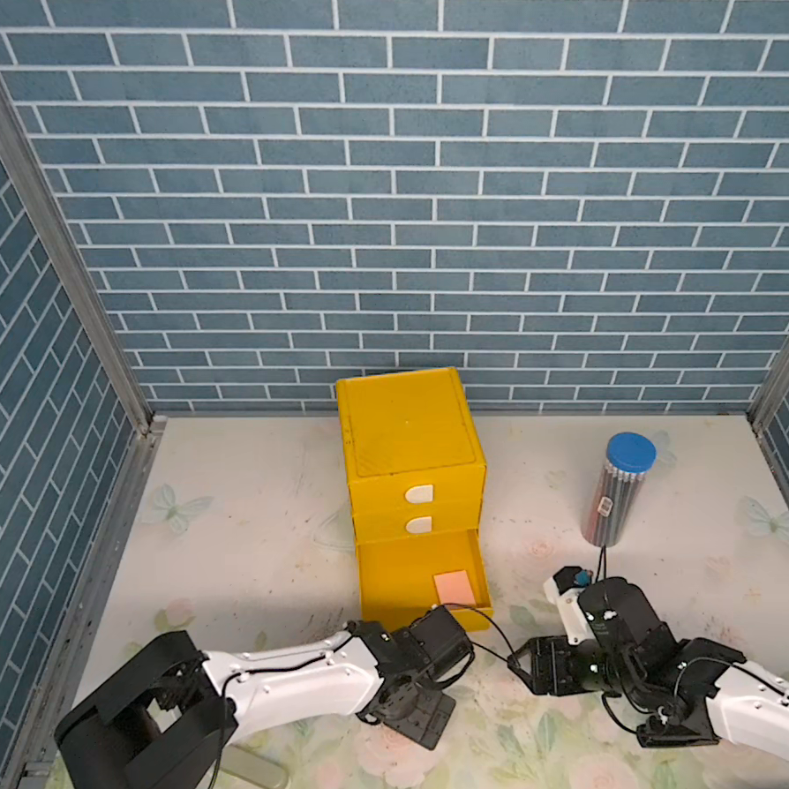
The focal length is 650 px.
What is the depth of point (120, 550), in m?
1.06
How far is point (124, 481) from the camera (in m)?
1.20
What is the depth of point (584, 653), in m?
0.74
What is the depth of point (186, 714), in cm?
44.6
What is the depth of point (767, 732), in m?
0.55
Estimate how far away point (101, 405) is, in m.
1.14
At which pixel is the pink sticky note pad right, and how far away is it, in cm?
(455, 586), 98.4 cm
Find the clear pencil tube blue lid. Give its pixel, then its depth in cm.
(630, 454), 91.9 cm
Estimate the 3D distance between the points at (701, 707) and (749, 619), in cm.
46.6
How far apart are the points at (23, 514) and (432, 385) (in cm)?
60.6
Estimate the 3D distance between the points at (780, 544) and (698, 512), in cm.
13.9
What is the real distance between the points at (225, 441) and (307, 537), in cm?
28.1
